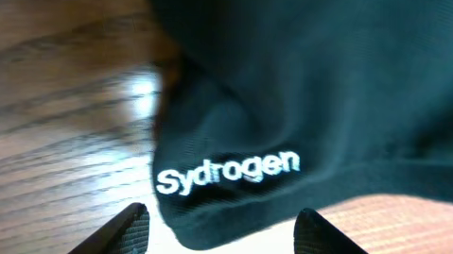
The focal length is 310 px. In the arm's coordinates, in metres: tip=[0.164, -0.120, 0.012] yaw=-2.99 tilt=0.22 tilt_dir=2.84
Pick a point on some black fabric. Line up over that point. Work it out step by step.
Black fabric: pixel (350, 39)
Going straight down, the gripper lands at: (213, 185)
Offset right in the picture ~ 0.045 m
Offset up in the picture ~ 0.048 m
Picture right, in the arm's axes = (cos(yaw), sin(yaw)) = (cos(-2.99), sin(-2.99)) = (-0.989, -0.151)
Picture up, in the arm's axes = (-sin(yaw), cos(yaw)) = (0.151, -0.989)
Move = offset right * picture right + offset up * picture up = 0.045 * (-0.989, -0.151) + 0.048 * (0.151, -0.989) = (-0.037, -0.054) m
Target = tip + move = (0.164, -0.120) + (-0.037, -0.054) = (0.127, -0.174) m
Length of the move = sqrt((-0.037)**2 + (-0.054)**2) = 0.065 m
Already lined up (within 0.02 m)? 0.065 >= 0.02, so no
